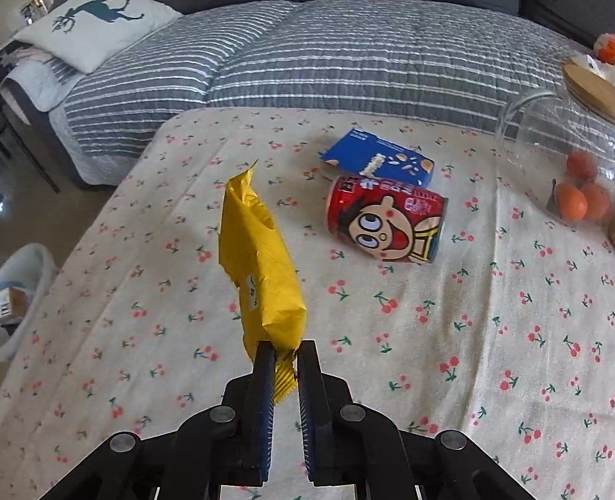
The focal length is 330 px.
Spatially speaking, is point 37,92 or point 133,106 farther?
point 37,92

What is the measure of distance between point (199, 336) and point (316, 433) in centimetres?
18.3

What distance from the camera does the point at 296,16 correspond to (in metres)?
0.582

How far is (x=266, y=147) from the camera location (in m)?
0.347

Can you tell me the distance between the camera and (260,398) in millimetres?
78

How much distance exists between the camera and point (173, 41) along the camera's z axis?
1.861ft

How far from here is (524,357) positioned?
0.590 feet

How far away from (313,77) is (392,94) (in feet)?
0.351

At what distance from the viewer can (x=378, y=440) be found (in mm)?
61

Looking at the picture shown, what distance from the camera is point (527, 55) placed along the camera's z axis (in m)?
0.323

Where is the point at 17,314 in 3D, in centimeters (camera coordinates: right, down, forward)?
(-33.3, 6.9, 25.9)

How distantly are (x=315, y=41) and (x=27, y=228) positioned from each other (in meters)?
1.206

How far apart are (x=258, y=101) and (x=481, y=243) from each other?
0.346 m

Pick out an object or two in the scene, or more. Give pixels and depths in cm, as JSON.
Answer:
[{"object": "yellow wrapper", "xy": [264, 266], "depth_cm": 12.2}, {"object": "cherry-print tablecloth", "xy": [496, 372], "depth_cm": 17.8}, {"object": "red cartoon can", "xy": [388, 219], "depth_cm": 21.8}, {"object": "blue box", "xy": [377, 161], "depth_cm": 27.8}]

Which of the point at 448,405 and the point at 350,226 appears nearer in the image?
the point at 448,405

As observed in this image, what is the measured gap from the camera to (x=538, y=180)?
9.57 inches

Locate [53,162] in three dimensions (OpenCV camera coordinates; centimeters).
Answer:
(-121.1, -44.8, 117.7)

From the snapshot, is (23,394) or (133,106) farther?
(133,106)
